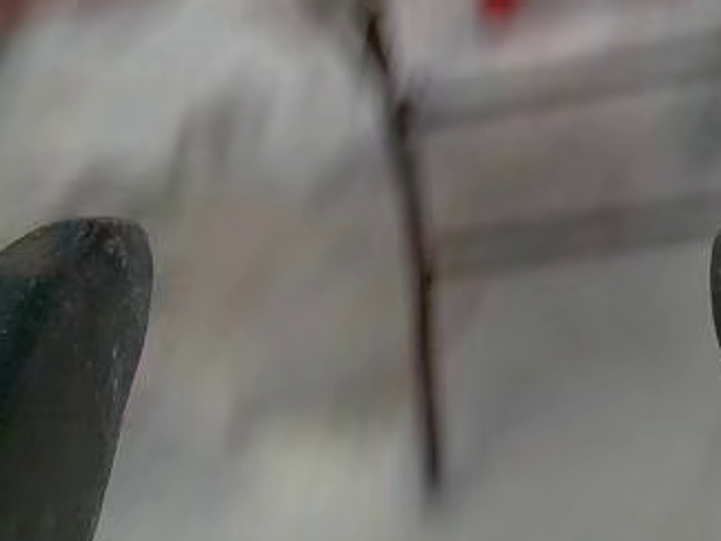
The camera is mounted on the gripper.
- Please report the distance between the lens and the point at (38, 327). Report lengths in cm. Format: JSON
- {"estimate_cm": 7.1}
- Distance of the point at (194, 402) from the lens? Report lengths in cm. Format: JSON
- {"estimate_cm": 101.8}
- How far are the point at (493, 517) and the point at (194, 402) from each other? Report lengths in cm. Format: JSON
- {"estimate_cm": 36.2}
